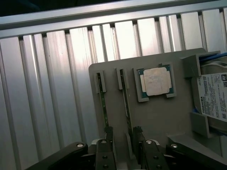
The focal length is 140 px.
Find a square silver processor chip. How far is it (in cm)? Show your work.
Location: (155, 81)
Edge pixels: (141, 83), (170, 78)
Size in pixels = sqrt((170 - 141)**2 + (83 - 78)**2) = 29 px
Physical size ~ 4.9 cm
Distance from the camera = focal length * physical size / size in pixels = 140 * 4.9 / 29 = 23.7 cm
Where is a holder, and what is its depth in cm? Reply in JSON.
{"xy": [159, 117], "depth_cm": 23.9}
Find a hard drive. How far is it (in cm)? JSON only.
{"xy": [212, 95], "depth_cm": 18.8}
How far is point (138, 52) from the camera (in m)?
0.246
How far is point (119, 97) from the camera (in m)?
0.237
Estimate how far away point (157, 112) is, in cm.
23.9
